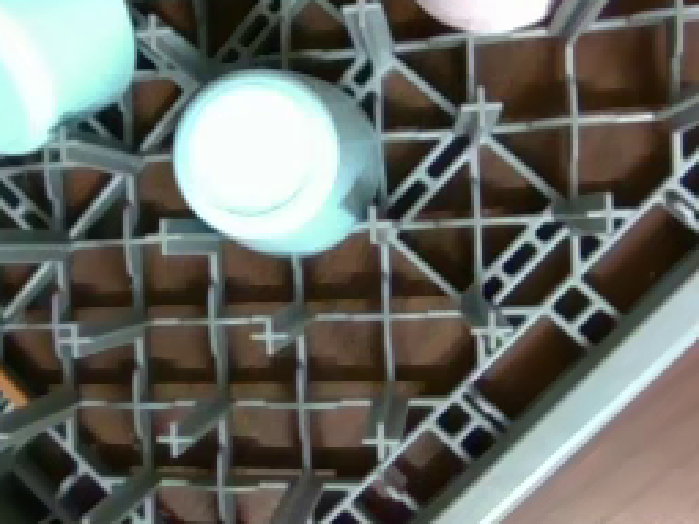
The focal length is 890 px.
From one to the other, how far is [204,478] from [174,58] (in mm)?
190

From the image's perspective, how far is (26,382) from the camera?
415 mm

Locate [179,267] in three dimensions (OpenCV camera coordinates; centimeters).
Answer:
(-7.9, 0.2, 41.0)

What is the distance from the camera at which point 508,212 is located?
0.396 m

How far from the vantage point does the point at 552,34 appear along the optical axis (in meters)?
0.383

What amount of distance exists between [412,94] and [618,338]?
129mm

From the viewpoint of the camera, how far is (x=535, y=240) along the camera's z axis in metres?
0.389

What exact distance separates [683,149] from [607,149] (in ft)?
0.090

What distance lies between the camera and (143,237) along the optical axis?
0.400m

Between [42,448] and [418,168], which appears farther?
[42,448]

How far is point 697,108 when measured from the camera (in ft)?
1.239

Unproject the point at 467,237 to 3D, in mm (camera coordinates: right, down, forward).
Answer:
(47, -10, 397)

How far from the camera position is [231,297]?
1.345 ft

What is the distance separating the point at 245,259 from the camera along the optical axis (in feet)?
1.339

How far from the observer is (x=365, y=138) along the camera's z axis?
35.3 cm

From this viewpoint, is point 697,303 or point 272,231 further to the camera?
point 697,303

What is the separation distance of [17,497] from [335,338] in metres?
0.169

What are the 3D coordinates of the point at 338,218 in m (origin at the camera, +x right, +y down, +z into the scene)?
(-0.005, -0.016, 0.336)

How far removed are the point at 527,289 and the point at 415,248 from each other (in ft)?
0.160

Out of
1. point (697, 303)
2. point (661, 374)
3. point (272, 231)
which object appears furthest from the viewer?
point (661, 374)

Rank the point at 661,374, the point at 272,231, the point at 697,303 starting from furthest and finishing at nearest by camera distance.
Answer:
1. the point at 661,374
2. the point at 697,303
3. the point at 272,231

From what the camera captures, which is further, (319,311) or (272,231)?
(319,311)

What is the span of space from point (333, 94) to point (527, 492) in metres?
0.180
